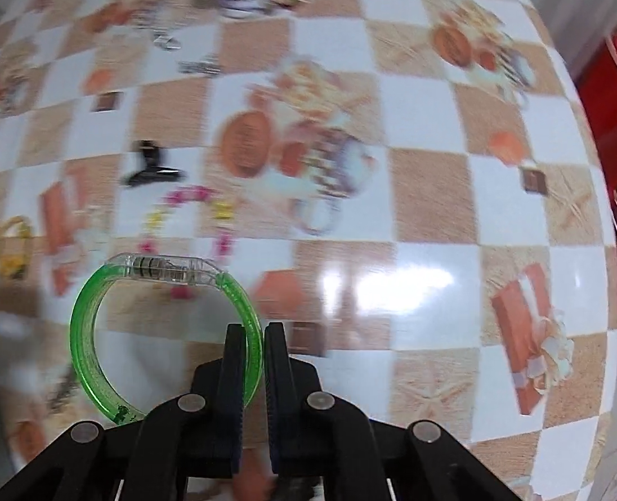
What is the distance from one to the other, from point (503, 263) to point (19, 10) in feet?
2.164

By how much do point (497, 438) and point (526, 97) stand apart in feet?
0.879

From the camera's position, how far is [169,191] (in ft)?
0.729

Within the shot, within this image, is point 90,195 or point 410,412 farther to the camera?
point 90,195

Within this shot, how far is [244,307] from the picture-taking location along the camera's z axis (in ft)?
0.406

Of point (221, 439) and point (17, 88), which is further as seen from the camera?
point (17, 88)

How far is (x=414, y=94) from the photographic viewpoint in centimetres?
23.8

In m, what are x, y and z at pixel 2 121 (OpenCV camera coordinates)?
(-0.314, -0.140, 0.238)

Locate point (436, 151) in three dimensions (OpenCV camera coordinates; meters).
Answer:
(0.093, -0.069, 0.229)

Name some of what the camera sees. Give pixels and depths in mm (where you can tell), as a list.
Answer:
- checkered tablecloth (430, 213): 220 mm
- translucent green bangle (103, 359)

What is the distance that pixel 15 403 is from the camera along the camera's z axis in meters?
0.188

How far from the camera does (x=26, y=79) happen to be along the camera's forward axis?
0.816ft

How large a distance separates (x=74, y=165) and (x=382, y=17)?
0.296 metres

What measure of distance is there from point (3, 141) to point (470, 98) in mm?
434

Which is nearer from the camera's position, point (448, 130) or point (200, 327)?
point (200, 327)

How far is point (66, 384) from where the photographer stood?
195mm

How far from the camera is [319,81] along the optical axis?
240mm

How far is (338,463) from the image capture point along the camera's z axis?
0.057 meters
